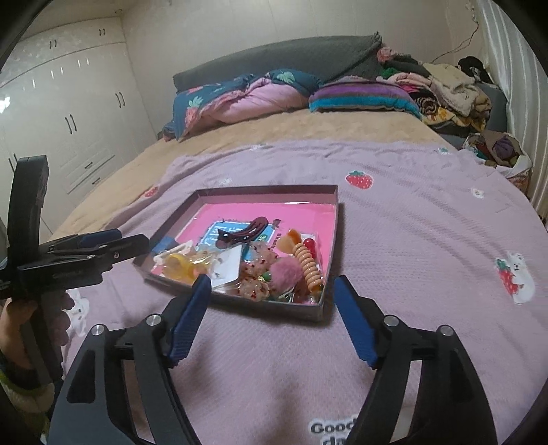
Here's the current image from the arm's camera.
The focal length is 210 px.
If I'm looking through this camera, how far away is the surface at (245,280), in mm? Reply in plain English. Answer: In camera coordinates, the surface at (245,280) has a depth of 229 millimetres.
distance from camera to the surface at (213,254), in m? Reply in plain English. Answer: From the lens, the surface at (213,254) is about 0.289 metres away.
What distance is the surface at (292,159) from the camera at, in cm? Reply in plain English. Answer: The depth of the surface at (292,159) is 53.6 centimetres.
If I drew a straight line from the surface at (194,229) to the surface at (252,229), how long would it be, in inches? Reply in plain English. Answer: The surface at (194,229) and the surface at (252,229) are 5.0 inches apart.
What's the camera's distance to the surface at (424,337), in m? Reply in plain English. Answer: The surface at (424,337) lies at roughly 0.061 metres from the camera.
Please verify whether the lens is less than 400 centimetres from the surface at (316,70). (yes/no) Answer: yes
